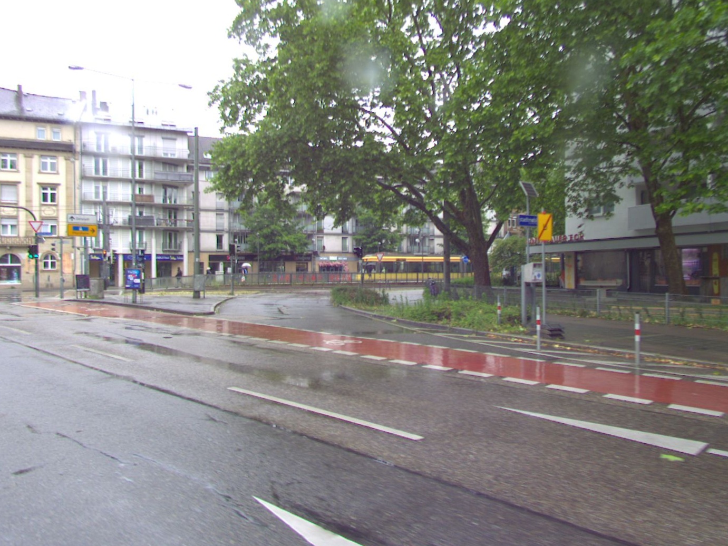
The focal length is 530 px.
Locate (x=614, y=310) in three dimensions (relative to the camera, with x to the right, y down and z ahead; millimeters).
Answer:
(9511, 1397, 20437)

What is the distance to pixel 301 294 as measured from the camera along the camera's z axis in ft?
137

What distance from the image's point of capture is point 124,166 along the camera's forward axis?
203 feet

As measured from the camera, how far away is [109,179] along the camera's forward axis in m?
61.1

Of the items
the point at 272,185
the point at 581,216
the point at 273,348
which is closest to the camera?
the point at 273,348

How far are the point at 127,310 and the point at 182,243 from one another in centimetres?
4737

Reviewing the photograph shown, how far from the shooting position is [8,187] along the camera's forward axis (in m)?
56.6

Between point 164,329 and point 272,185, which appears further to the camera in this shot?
point 272,185

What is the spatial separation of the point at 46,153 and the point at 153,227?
13865 millimetres

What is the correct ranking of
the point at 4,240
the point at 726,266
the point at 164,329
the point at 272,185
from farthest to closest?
the point at 4,240
the point at 726,266
the point at 272,185
the point at 164,329

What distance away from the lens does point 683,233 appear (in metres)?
30.0

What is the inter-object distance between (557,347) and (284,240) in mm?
56941

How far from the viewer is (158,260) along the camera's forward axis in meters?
64.3

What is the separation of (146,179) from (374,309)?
164ft

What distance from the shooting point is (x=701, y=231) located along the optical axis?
2908 cm

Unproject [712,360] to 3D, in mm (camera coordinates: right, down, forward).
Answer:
(6193, 1508, 9643)

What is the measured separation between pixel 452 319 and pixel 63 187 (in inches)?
2288

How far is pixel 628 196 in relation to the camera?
33168mm

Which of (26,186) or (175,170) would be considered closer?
(26,186)

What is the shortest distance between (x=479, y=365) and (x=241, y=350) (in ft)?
64.3

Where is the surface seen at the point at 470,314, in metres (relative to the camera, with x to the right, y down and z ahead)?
(2.95, 1.12, 14.75)

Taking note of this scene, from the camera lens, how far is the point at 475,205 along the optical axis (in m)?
29.1

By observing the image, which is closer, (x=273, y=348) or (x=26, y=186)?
(x=273, y=348)
